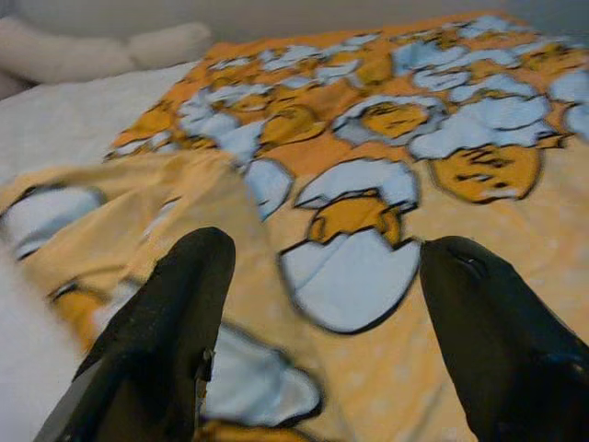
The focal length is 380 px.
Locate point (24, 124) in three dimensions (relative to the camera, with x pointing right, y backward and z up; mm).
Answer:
(-702, -959, 255)

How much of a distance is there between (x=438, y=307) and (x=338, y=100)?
63.0 centimetres

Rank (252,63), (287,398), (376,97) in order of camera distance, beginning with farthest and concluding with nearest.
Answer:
(252,63), (376,97), (287,398)

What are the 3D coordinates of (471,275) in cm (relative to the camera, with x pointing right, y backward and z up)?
(3.6, -7.6, -1.1)

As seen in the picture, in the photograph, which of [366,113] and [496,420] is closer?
[496,420]

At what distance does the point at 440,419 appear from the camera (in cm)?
23.6

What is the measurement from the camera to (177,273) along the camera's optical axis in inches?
2.99

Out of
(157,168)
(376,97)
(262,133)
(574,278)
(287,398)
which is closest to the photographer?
(287,398)

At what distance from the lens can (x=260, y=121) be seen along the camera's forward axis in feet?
2.013

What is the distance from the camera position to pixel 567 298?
279 millimetres

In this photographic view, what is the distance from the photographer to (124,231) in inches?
14.50

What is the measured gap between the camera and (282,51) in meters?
1.059

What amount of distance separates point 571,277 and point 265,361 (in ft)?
0.810

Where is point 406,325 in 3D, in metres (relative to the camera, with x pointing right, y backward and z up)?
(0.085, -0.290, -0.080)

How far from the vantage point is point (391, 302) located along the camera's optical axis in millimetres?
309

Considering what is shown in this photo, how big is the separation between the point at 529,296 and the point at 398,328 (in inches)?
9.20

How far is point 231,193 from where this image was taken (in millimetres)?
388

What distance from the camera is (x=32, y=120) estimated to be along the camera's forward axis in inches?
38.48

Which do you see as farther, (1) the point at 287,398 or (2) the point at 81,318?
(2) the point at 81,318

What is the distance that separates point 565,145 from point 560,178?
0.076 m

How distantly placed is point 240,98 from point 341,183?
41.8 cm

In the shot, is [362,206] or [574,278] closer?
[574,278]

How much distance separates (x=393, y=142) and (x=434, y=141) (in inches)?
2.15
